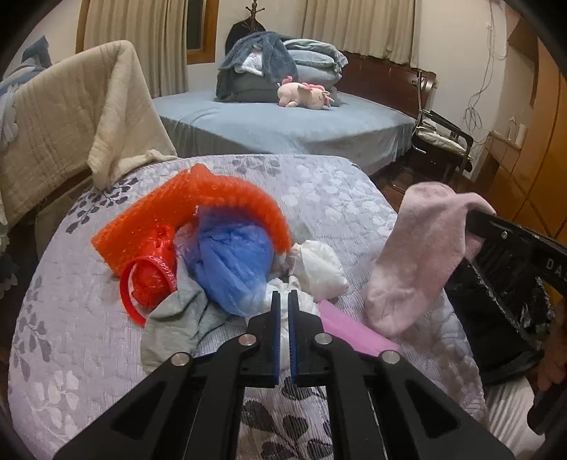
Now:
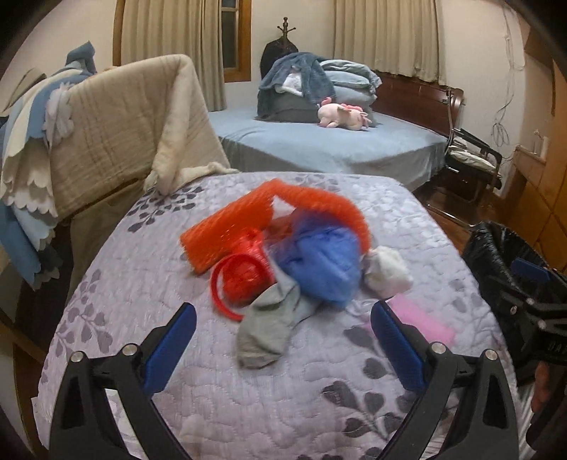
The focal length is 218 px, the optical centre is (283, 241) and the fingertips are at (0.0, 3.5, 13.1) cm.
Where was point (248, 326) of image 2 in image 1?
[148, 340]
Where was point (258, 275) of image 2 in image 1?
[160, 281]
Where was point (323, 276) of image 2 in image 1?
[221, 286]
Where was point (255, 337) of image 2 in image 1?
[154, 351]
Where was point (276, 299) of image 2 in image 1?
[174, 310]
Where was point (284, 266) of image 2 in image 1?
[191, 268]
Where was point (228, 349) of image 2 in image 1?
[140, 360]
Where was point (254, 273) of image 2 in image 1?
[156, 279]
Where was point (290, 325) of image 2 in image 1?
[195, 337]
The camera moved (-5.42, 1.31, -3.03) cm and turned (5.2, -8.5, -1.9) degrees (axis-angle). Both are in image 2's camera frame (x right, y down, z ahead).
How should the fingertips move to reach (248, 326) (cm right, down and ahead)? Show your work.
Same point in image 1: (148, 340)
Lens distortion: too large to triangulate
Depth by eye ≈ 15.9 cm
Right of the camera ≈ -2.7 cm
Down from the camera ≈ 6.7 cm
From the fingertips = (right, down, depth) - fingertips = (-2.7, 6.7, 15.9) - (0.0, 3.5, 13.1) = (-2.7, 3.2, 2.8) cm
Between the fingers? no
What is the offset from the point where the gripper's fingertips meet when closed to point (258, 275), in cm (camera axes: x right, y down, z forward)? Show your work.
Same point in image 1: (160, 281)
Lens distortion: too large to triangulate
Depth by eye ≈ 18.9 cm
Right of the camera = (x - centre x) × depth / focal length = (258 - 283) × 18.9 / 218 = -2.2 cm
Down from the camera = (y - centre y) × depth / focal length = (275 - 241) × 18.9 / 218 = 2.9 cm
From the fingertips = (right, down, depth) - fingertips = (-2.2, 2.9, 18.9) - (0.0, 3.5, 13.1) = (-2.2, -0.6, 5.8) cm
Between the fingers? no
